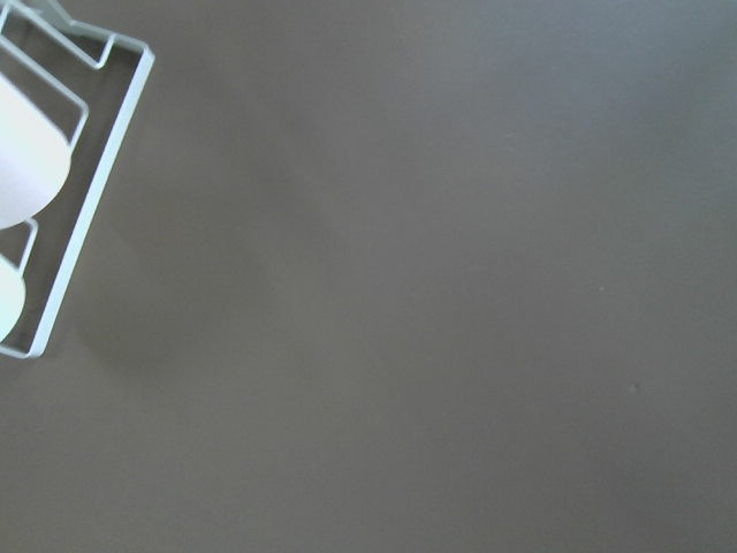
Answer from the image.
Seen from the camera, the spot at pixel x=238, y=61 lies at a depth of 409 millimetres.
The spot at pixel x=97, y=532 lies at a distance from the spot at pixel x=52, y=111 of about 295 millimetres.
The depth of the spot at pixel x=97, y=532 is 336 millimetres.
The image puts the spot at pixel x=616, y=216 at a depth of 396 millimetres.
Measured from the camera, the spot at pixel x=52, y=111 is 391 millimetres away.
